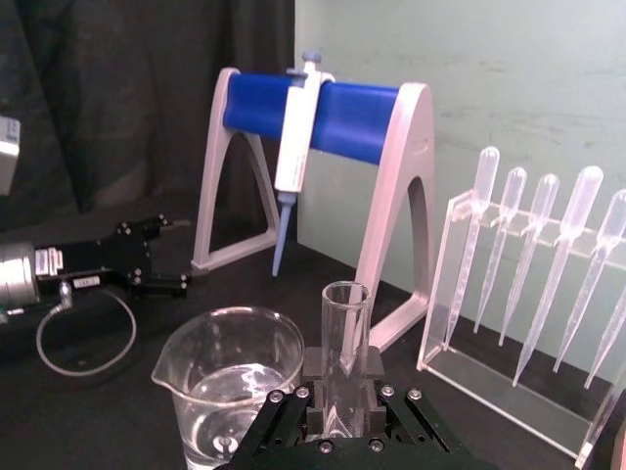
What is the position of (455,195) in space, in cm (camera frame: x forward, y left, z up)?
(76.4, -28.4, 8.0)

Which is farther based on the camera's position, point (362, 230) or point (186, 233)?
point (362, 230)

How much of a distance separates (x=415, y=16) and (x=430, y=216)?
48.1cm

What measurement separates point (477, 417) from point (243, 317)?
0.244 metres

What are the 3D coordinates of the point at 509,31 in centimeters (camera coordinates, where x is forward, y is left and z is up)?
(61.6, -31.7, 32.9)

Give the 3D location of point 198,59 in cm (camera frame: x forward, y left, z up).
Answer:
(78.3, 23.4, 36.1)

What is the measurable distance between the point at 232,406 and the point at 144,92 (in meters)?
0.711

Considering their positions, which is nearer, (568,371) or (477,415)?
(477,415)

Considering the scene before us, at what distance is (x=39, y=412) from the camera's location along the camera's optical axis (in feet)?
1.150

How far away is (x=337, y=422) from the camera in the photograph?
144mm

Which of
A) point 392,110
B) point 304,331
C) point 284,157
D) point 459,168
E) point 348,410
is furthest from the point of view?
point 459,168

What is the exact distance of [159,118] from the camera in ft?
2.597

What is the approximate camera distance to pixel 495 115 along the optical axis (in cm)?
66.7

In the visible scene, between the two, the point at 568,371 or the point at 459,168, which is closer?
the point at 568,371

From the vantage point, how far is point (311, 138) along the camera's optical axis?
40.8cm

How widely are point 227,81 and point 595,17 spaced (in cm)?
52.5

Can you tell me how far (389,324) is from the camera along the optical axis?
1.502 ft

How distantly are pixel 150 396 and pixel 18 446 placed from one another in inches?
4.14

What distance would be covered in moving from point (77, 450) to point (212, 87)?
0.705m

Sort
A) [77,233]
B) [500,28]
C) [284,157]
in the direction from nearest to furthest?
[284,157] < [500,28] < [77,233]

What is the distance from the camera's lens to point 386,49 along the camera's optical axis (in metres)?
0.758

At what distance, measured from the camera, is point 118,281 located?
374mm

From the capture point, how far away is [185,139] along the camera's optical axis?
838mm
